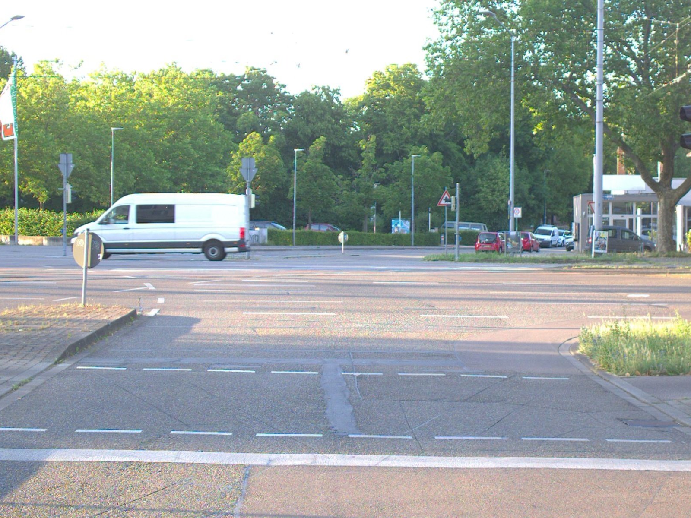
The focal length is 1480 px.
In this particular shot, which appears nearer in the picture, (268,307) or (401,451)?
(401,451)

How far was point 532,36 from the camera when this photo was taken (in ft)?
212

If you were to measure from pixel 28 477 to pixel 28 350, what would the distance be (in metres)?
7.69

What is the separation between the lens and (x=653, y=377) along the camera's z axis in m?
16.4

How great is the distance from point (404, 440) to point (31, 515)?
3.91 m

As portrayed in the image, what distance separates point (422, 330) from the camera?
22.5m

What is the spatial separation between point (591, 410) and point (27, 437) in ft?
17.5

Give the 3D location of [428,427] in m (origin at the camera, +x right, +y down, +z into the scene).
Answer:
(0.68, 1.38, 12.22)

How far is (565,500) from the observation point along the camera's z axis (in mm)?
8894

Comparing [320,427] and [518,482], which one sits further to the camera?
[320,427]

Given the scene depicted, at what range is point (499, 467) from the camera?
10077mm

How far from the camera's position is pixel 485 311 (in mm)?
26492

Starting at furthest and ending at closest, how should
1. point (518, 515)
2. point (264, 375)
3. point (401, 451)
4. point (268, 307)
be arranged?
point (268, 307)
point (264, 375)
point (401, 451)
point (518, 515)

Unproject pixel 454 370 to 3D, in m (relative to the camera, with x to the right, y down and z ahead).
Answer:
(1.25, 1.26, 16.85)

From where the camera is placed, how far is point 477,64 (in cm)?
6574

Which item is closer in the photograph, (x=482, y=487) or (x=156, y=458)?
(x=482, y=487)

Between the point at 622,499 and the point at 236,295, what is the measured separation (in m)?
21.0

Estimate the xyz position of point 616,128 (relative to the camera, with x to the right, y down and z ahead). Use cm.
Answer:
(1101, -525, 6002)

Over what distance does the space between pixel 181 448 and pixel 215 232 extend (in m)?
45.7

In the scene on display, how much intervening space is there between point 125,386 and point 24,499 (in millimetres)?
5937

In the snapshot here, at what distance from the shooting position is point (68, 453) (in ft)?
33.8

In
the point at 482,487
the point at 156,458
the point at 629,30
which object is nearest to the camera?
the point at 482,487

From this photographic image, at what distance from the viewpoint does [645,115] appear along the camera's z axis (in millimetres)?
62173
